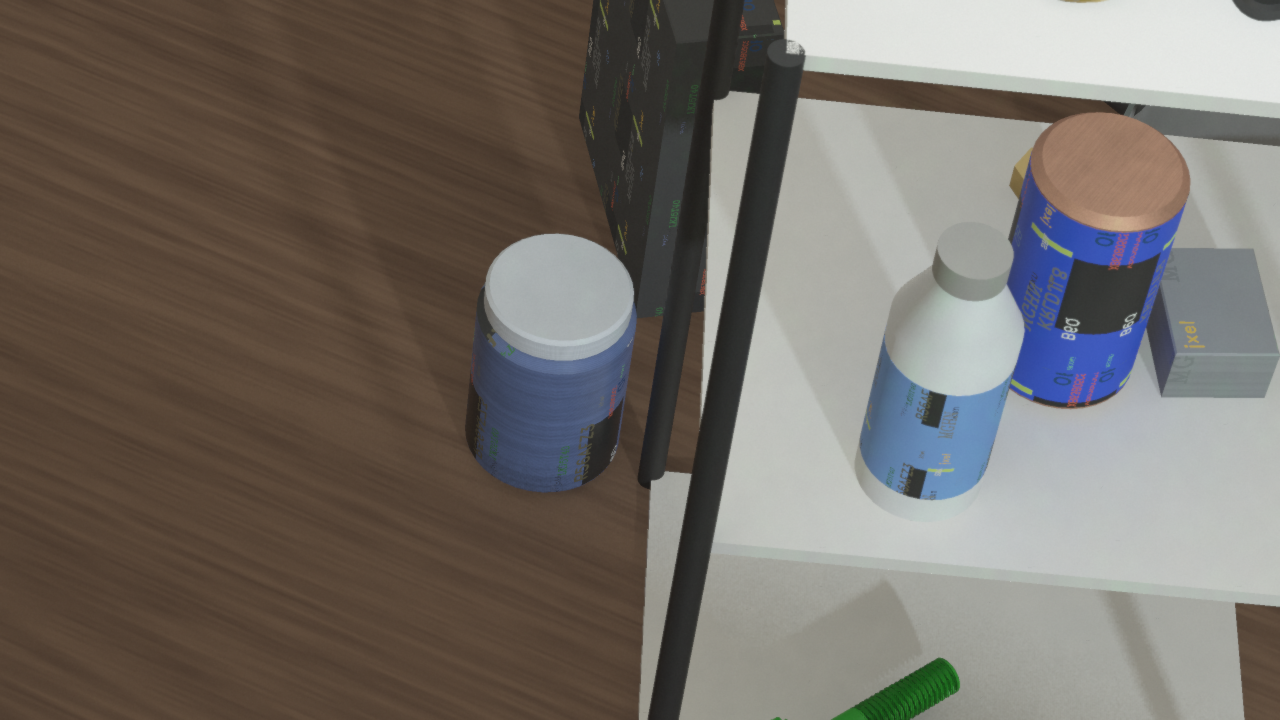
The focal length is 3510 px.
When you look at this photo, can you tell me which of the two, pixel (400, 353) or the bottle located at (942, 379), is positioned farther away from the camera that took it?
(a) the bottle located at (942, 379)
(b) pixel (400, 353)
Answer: b
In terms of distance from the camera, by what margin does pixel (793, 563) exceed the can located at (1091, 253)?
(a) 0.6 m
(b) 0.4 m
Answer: b
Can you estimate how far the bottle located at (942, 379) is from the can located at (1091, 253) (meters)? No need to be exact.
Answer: 0.1 m
